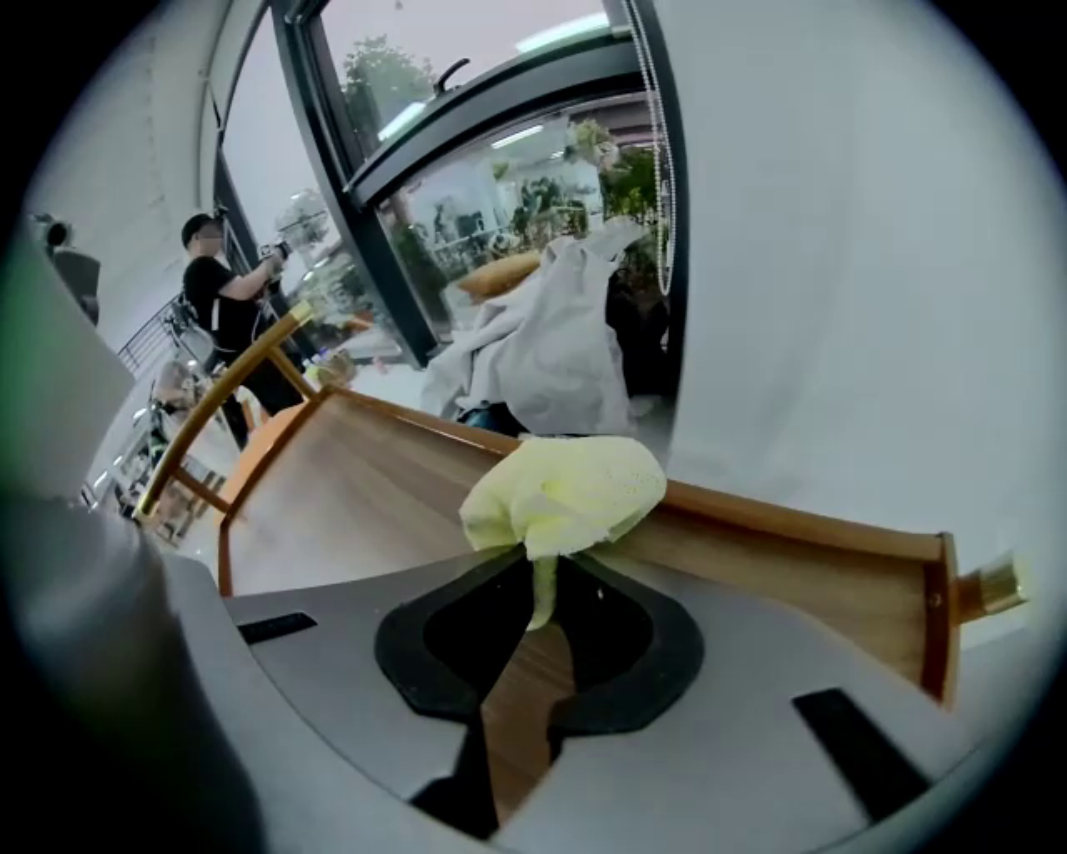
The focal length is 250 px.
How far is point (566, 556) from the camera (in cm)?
9.0
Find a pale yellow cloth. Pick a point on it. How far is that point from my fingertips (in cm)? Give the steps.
Where the fingertips would meet: at (530, 543), depth ≈ 10.7 cm
Pale yellow cloth: at (561, 496), depth ≈ 10.2 cm
Ahead = object depth - fingertip depth = 10.2 - 10.7 = -0.5 cm
Right of the fingertips ≈ 1.3 cm
Down from the fingertips ≈ -2.4 cm
Distance = sqrt(ahead^2 + right^2 + down^2) = sqrt((-0.5)^2 + 1.3^2 + (-2.4)^2) = 2.8 cm
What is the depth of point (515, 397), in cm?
36.7
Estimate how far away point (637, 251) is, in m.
0.573
